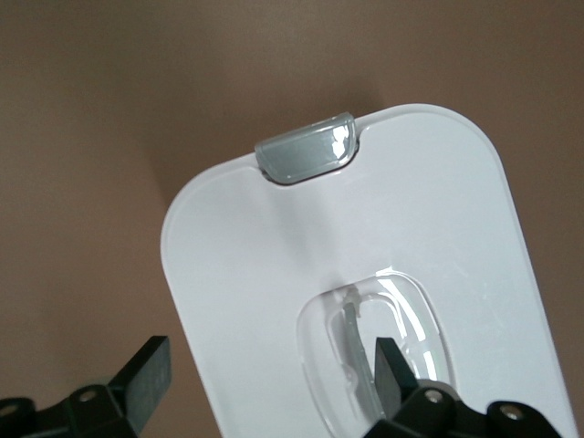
Query: Toward which side of the image, left or right, must the lid move to be horizontally centred?
Result: left
Query: Does the grey clip span less than 6 cm in width? (Y/N)
Result: Y
Query: If you start at the grey clip and move toward the lid in the picture, do you go down or up?
Result: down
